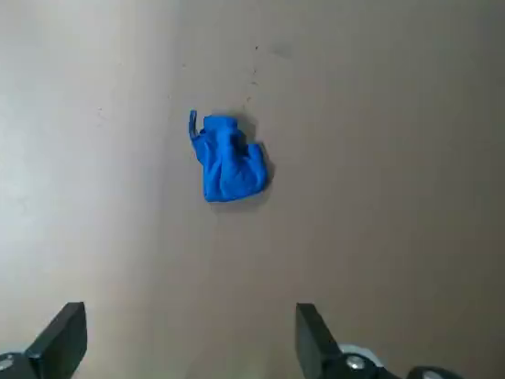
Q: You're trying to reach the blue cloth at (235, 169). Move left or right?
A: right
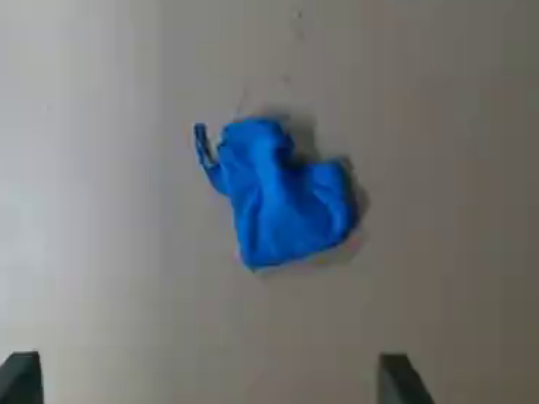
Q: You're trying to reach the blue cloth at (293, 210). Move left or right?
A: right
